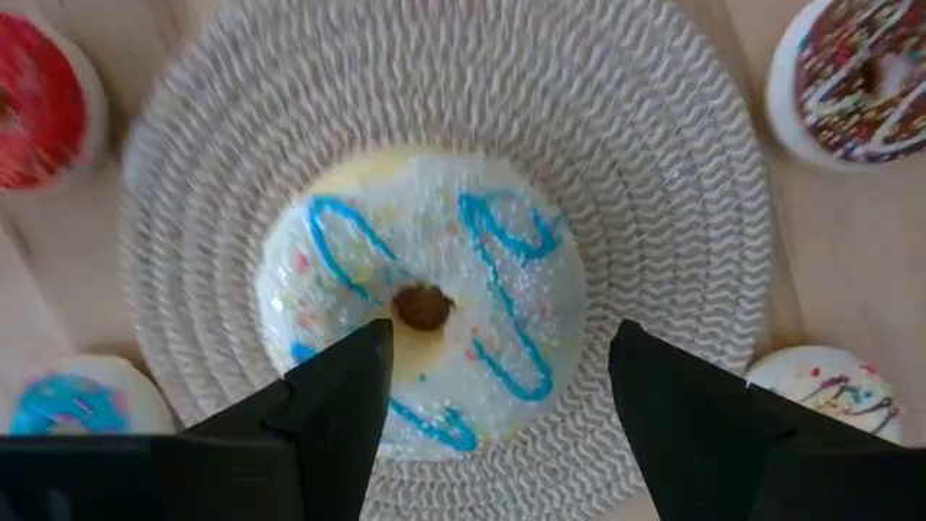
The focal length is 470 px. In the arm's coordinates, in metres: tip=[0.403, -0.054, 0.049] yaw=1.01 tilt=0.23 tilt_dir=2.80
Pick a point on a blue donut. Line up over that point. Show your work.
Blue donut: pixel (62, 398)
Spot straight below the gripper: (510, 346)
Offset right in the image: about -0.138 m
Offset up in the image: about -0.025 m
Image right, in the arm's axes = (cos(yaw), sin(yaw)) = (cos(1.01), sin(1.01)) = (0.532, 0.847)
Image up, in the arm's axes = (-sin(yaw), cos(yaw)) = (-0.847, 0.532)
Move = offset right * image right + offset up * image up = -0.138 * (0.532, 0.847) + (-0.025) * (-0.847, 0.532) = (-0.052, -0.130) m
Target = tip + move = (0.403, -0.054) + (-0.052, -0.130) = (0.351, -0.184) m
Length of the move = sqrt((-0.052)^2 + (-0.130)^2) = 0.140 m
Lined up already (within 0.02 m)? 0.140 >= 0.02, so no
